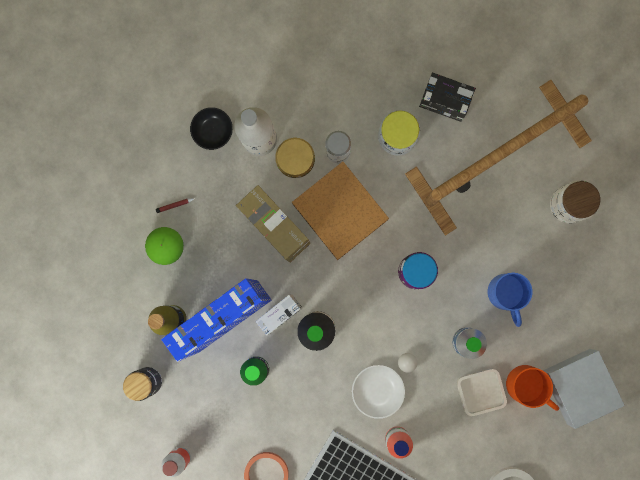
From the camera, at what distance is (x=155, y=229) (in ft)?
7.794

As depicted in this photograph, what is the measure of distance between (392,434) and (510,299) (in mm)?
392

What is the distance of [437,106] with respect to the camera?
2.350m

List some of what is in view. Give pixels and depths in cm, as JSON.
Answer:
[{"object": "jar", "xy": [418, 270], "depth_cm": 228.2}, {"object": "bottle", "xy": [255, 131], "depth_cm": 220.1}]

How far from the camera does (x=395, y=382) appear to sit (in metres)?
2.390

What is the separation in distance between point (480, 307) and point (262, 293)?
1.598 feet

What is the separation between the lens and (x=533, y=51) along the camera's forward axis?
2431 mm

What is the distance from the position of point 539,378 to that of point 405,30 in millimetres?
808

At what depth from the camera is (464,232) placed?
7.920 ft

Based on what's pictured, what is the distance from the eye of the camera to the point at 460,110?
2329 millimetres

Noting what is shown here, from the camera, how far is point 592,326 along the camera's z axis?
240.0cm

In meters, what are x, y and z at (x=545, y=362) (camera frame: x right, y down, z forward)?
(0.485, 0.264, 2.398)

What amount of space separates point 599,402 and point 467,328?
311 millimetres

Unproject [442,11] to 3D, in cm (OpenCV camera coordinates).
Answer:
(26.8, -50.0, 243.8)

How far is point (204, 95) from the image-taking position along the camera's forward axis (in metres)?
2.437
